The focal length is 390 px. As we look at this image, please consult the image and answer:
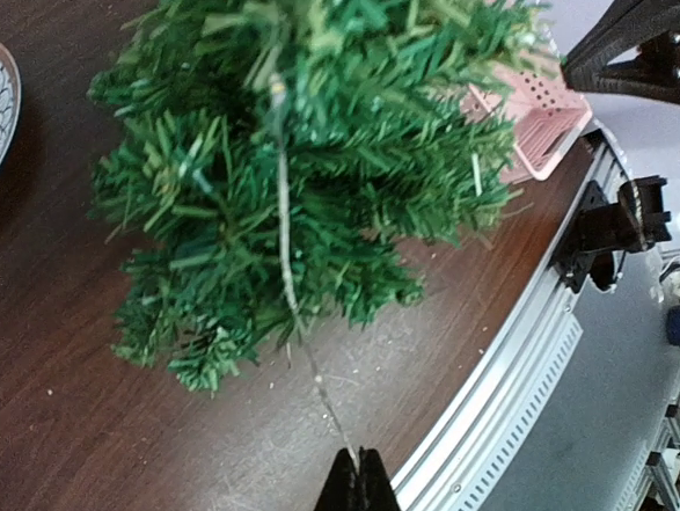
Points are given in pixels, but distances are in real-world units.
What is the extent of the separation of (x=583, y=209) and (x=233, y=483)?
56.5 centimetres

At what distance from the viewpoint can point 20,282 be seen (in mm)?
254

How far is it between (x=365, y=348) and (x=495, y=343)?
0.16 meters

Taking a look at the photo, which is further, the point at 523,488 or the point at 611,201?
the point at 611,201

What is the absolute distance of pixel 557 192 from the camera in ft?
1.62

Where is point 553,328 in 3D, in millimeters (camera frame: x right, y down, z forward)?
(275, 94, 447)

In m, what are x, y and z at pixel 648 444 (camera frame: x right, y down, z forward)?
(0.581, 0.356, 0.516)

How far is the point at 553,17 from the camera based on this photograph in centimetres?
48.1

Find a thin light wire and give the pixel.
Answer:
[287, 276]

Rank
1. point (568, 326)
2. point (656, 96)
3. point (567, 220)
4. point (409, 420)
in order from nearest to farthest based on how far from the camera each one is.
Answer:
point (656, 96), point (409, 420), point (568, 326), point (567, 220)

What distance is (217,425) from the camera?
296 millimetres

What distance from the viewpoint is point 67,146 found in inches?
11.18

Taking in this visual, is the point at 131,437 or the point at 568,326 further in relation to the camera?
the point at 568,326

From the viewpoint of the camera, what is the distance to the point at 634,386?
1.667 ft

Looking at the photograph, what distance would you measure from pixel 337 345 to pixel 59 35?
0.43 m

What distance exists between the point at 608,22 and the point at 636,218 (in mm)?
335

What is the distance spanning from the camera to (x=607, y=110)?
0.53 metres

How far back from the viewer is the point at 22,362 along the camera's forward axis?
24.4cm
